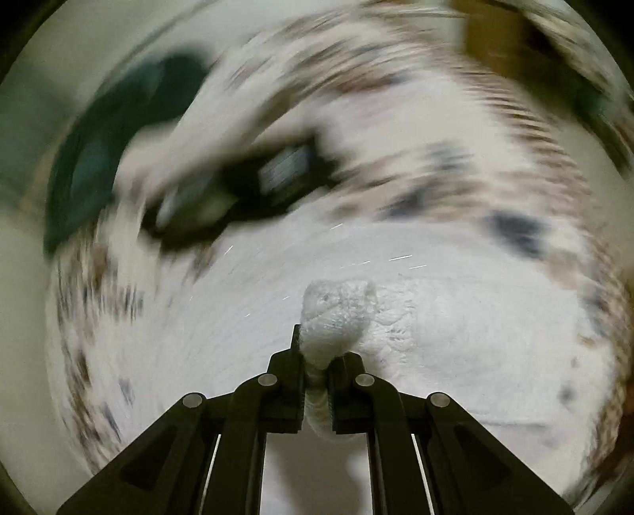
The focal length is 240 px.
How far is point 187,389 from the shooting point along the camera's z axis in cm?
17.2

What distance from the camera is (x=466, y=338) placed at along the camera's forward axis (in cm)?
12.7

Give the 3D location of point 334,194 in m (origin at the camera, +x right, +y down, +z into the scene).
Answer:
(0.014, -0.058, 0.181)

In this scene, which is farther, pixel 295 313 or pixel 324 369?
pixel 295 313

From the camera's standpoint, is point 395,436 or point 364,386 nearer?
point 395,436

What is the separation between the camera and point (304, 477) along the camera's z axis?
12.8 cm

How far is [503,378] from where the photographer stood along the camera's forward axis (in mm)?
111

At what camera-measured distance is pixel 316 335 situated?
0.09m

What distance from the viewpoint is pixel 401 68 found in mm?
211

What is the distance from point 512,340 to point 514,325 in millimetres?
10

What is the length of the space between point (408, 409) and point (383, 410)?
12 millimetres

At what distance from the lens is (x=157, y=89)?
1.239 feet

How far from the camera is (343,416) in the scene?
0.210ft

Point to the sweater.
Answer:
[337, 313]

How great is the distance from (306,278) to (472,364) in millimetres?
126

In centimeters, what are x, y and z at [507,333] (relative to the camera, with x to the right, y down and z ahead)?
(12.4, 4.1, 11.8)

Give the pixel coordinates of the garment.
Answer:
(245,317)

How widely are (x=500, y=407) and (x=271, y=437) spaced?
0.526 ft

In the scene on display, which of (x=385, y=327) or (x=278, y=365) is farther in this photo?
(x=385, y=327)
